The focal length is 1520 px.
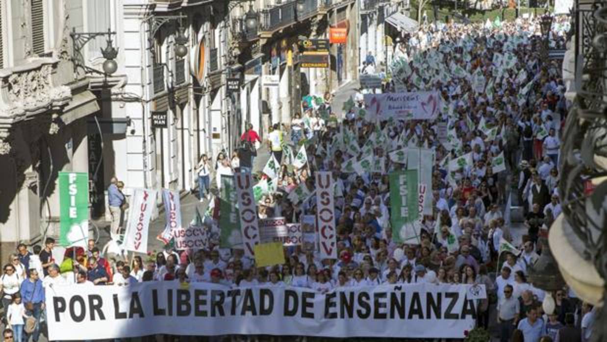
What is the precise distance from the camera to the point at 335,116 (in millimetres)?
45688

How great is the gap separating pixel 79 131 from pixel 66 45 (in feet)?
6.84

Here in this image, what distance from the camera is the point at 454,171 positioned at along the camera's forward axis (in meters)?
27.3

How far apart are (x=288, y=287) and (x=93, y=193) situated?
47.2 ft

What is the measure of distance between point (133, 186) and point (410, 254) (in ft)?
46.9

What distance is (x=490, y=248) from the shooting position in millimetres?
21297

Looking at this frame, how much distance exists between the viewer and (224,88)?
137ft

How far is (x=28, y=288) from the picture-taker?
19.4m

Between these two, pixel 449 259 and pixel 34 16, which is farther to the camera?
pixel 34 16

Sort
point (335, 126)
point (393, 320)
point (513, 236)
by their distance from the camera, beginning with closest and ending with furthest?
point (393, 320) → point (513, 236) → point (335, 126)

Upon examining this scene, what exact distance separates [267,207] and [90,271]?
5481 millimetres

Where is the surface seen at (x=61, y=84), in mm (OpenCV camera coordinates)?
(-4398, -1570, 27625)

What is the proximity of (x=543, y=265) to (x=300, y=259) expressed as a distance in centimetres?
837

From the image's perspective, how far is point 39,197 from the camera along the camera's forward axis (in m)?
27.7

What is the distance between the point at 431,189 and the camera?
2319cm

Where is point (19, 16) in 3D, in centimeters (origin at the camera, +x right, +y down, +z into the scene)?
(-482, -262, 2583)

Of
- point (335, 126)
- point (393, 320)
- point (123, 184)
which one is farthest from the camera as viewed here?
point (335, 126)

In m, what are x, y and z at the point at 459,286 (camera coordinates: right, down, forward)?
(1.85, 1.37, 18.00)

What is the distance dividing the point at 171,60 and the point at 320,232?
54.7ft

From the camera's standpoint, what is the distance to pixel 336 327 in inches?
723

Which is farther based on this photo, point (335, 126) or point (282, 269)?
point (335, 126)

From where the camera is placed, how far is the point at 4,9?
25031 millimetres

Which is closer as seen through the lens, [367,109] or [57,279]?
[57,279]
